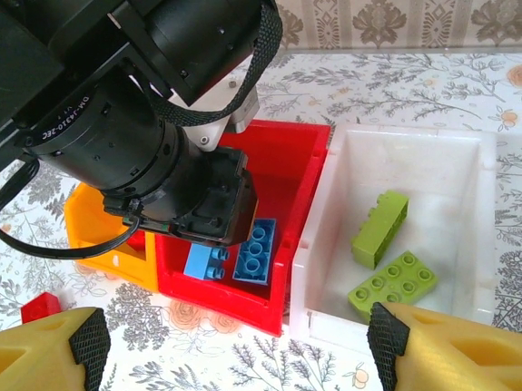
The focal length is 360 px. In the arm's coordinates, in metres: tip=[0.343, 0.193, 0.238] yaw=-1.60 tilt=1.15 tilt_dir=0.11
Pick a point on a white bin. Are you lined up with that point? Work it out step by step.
White bin: at (340, 150)
Where the gripper would land if lowered vertically: below the image
Error right in the image ≈ 0.052 m
Error up in the image ≈ 0.183 m
Image right, in the arm's axes = (cos(yaw), sin(yaw)) = (cos(-1.60), sin(-1.60)) = (-0.029, -1.000)
Image up, in the arm's axes = (-sin(yaw), cos(yaw)) = (1.000, -0.029)
Move = error right × image right + error up × image up = 0.052 × (-0.029, -1.000) + 0.183 × (1.000, -0.029) = (0.181, -0.057) m
New position = tip + move = (0.343, 0.193) + (0.181, -0.057) = (0.524, 0.136) m
Length of the move = √(0.181² + (-0.057)²) = 0.190 m
Lined up (within 0.02 m)? 0.190 ≥ 0.02, so no
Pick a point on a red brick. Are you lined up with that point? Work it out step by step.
Red brick: at (43, 307)
Where the gripper would land if lowered vertically: below the image
Error right in the image ≈ -0.272 m
Error up in the image ≈ 0.108 m
Image right, in the arm's axes = (cos(yaw), sin(yaw)) = (cos(-1.60), sin(-1.60)) = (-0.029, -1.000)
Image up, in the arm's axes = (-sin(yaw), cos(yaw)) = (1.000, -0.029)
Move = error right × image right + error up × image up = -0.272 × (-0.029, -1.000) + 0.108 × (1.000, -0.029) = (0.116, 0.269) m
New position = tip + move = (0.343, 0.193) + (0.116, 0.269) = (0.459, 0.462) m
Length of the move = √(0.116² + 0.269²) = 0.293 m
Lined up (within 0.02 m)? 0.293 ≥ 0.02, so no
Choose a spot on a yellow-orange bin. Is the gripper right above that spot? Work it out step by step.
Yellow-orange bin: at (91, 232)
Where the gripper would land if lowered vertically: below the image
Error right in the image ≈ -0.223 m
Error up in the image ≈ 0.181 m
Image right, in the arm's axes = (cos(yaw), sin(yaw)) = (cos(-1.60), sin(-1.60)) = (-0.029, -1.000)
Image up, in the arm's axes = (-sin(yaw), cos(yaw)) = (1.000, -0.029)
Move = error right × image right + error up × image up = -0.223 × (-0.029, -1.000) + 0.181 × (1.000, -0.029) = (0.187, 0.218) m
New position = tip + move = (0.343, 0.193) + (0.187, 0.218) = (0.530, 0.411) m
Length of the move = √(0.187² + 0.218²) = 0.287 m
Lined up (within 0.02 m)? 0.287 ≥ 0.02, so no
